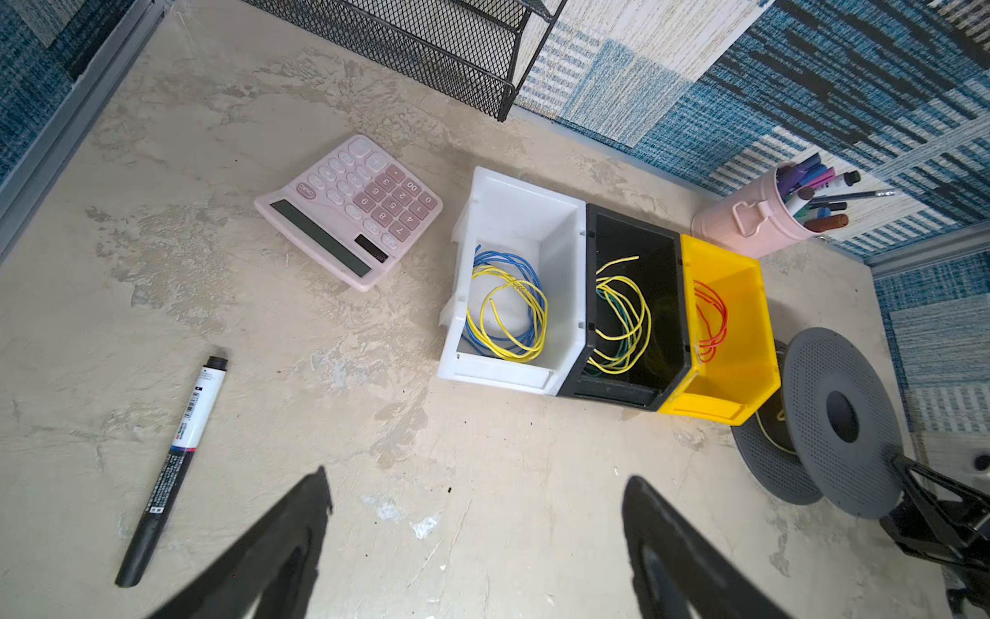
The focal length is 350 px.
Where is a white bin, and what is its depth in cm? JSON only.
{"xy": [517, 217], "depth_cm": 36.6}
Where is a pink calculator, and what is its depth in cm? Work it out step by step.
Location: (356, 209)
Endpoints: (307, 169), (405, 253)
Size in pixels = sqrt((405 - 307)^2 + (253 - 169)^2) = 129 px
Real size: about 12.0 cm
Depth = focal length * real size / size in pixels = 350 * 12.0 / 129 = 32.6 cm
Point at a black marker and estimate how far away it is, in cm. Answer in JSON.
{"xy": [214, 370], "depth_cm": 27.5}
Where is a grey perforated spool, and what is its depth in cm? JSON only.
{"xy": [847, 448], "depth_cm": 39.8}
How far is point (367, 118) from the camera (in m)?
0.40
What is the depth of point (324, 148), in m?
0.37
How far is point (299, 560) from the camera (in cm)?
7.8
